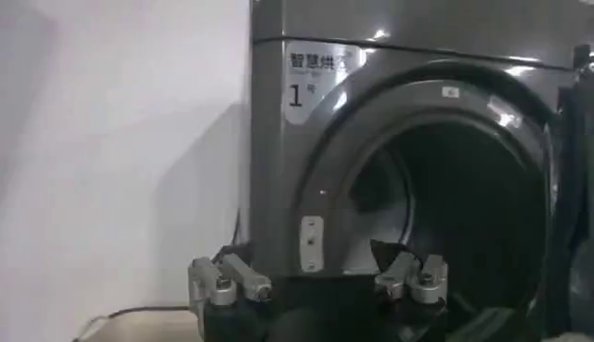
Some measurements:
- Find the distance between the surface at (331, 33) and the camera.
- The depth is 46.2 cm.
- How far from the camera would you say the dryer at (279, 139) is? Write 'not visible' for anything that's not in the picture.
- About 46.2 cm from the camera.
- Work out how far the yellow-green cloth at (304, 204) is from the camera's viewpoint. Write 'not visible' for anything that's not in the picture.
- not visible
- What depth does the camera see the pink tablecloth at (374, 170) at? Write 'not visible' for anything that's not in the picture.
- not visible
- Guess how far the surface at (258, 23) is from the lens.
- Estimated at 48.2 cm.
